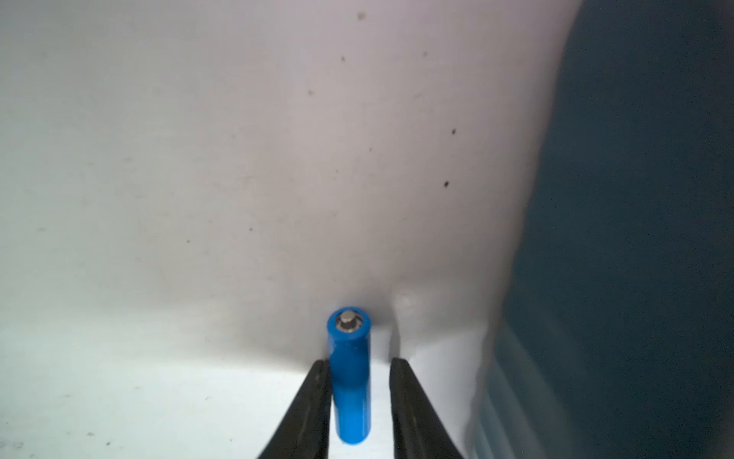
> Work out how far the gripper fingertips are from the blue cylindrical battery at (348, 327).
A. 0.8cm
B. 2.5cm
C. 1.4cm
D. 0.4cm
B
